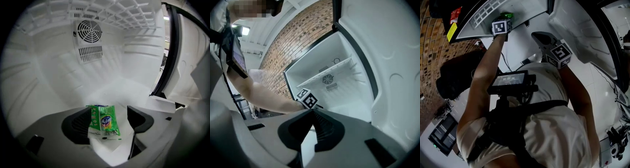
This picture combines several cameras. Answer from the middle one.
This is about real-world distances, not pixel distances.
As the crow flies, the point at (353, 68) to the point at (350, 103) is 10 in.
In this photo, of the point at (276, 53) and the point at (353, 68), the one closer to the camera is the point at (353, 68).
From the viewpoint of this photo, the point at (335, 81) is 15 in away.
